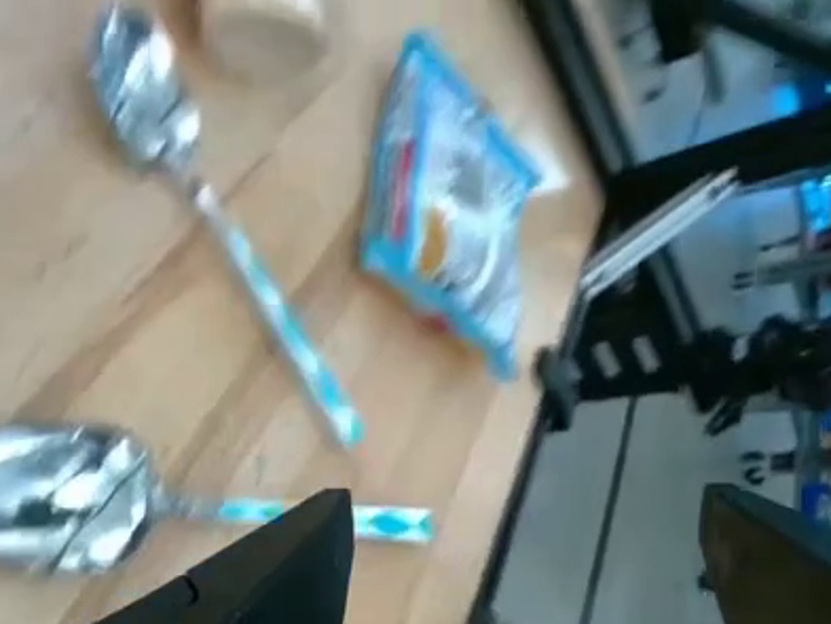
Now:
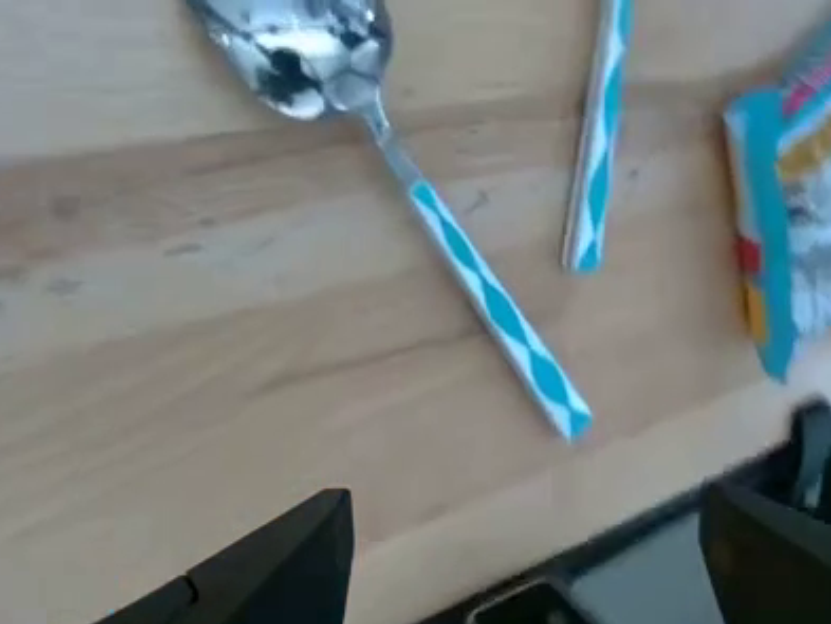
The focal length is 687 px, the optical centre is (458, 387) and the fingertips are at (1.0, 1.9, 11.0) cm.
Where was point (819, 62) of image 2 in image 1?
[393, 183]
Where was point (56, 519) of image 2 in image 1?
out of view
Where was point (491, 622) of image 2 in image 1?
out of view
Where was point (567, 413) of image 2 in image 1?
[416, 528]
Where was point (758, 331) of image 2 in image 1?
[477, 358]
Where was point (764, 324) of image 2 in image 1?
[479, 354]
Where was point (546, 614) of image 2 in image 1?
out of view
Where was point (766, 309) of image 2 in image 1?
[474, 346]
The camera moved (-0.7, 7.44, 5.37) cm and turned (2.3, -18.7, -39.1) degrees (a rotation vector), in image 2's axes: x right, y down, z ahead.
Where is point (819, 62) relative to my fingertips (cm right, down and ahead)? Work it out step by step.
In image 1: (393, 183)
Lens distortion: small
With the camera's turn undone = (393, 183) rotated by (-2.3, 18.7, 39.1) degrees = (745, 282)
Parallax in y = 282 - 62 = 220 px
Pixels from centre = 282 - 387 = -105 px
Depth = (focal length * move down - pixels from centre * move ahead) / parallax = (687 * 7.44 - (-105) * 5.37) / 220 = (5111.28 - (-563.85)) / 220 = 5675.13 / 220 = 25.8 cm
Right of the camera ≈ 13.7 cm
Down from the camera ≈ -12.4 cm
From the fingertips = (right, down, depth) - fingertips = (13.7, -12.4, 25.8) - (1.0, 1.9, 11.0) = (12.7, -14.3, 14.8) cm
Is that point where the fingertips would close? no
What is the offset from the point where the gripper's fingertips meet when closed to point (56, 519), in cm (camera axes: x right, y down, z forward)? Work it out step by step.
In image 1: out of view, so can't triangulate
Depth ≈ 18.2 cm
Right of the camera ≈ -10.8 cm
Down from the camera ≈ 3.5 cm
From the fingertips = (right, down, depth) - fingertips = (-10.8, 3.5, 18.2) - (1.0, 1.9, 11.0) = (-11.8, 1.6, 7.2) cm
Is that point where the fingertips would close? no
